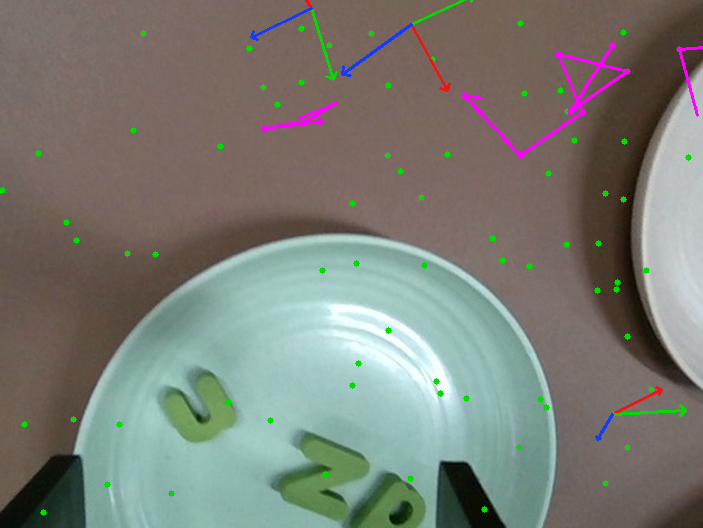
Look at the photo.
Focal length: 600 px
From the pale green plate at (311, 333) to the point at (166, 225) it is 7.3 cm.
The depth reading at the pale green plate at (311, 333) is 25.1 cm.
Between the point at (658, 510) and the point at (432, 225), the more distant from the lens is the point at (658, 510).
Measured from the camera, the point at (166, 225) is 23.4 cm away.
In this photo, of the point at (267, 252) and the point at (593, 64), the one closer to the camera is the point at (267, 252).
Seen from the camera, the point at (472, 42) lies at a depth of 26.3 cm.
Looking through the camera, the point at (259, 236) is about 24.5 cm away.
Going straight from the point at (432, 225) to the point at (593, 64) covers 10.6 cm.
